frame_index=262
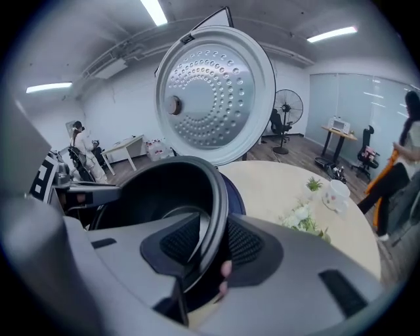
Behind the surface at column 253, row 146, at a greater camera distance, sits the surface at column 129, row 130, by 2.35 m.
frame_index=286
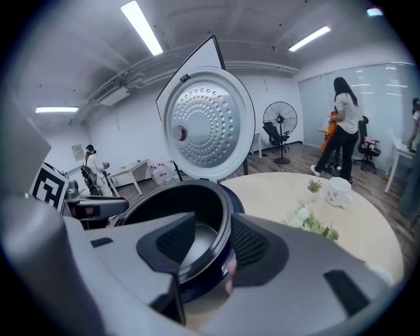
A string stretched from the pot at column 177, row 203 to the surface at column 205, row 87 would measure 0.26 m.
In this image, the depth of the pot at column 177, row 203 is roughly 0.20 m.
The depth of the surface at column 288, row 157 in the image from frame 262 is 1.89 m.
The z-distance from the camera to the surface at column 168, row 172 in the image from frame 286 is 2.75 m.
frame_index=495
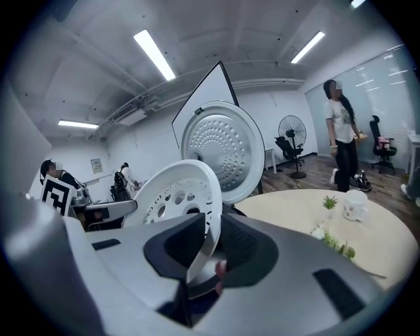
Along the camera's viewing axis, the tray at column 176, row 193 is 0.17 m out.
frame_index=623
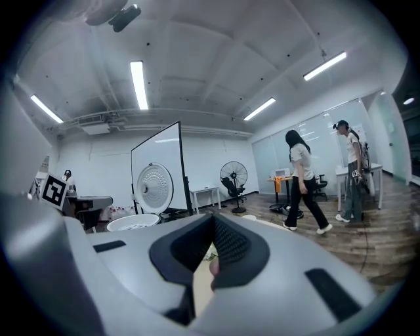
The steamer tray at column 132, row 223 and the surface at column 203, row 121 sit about 3.81 m from each other.
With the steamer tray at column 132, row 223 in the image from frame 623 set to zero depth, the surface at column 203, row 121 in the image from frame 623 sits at 3.24 m.
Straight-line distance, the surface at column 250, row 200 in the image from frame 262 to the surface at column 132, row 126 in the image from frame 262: 3.66 m.
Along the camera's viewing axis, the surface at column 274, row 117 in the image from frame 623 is 3.25 m out.
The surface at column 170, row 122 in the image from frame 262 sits 0.22 m from the camera.
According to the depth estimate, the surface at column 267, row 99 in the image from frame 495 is 2.68 m from the camera.
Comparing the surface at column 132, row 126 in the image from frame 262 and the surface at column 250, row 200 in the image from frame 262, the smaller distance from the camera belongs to the surface at column 250, row 200 in the image from frame 262.
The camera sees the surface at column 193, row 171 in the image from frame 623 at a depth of 3.35 m.
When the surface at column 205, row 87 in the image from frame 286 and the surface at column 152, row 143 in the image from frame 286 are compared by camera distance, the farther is the surface at column 152, row 143 in the image from frame 286.
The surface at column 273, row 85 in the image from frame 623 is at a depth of 2.29 m.
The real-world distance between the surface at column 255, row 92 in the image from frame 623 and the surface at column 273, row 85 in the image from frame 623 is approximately 0.65 m.
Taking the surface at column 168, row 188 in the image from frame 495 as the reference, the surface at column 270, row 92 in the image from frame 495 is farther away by 2.45 m.
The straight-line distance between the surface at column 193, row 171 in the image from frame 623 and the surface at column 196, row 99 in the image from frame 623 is 2.53 m.
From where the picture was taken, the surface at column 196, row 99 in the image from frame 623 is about 3.03 m away.
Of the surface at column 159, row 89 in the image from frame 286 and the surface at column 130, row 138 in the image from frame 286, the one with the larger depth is the surface at column 130, row 138 in the image from frame 286.
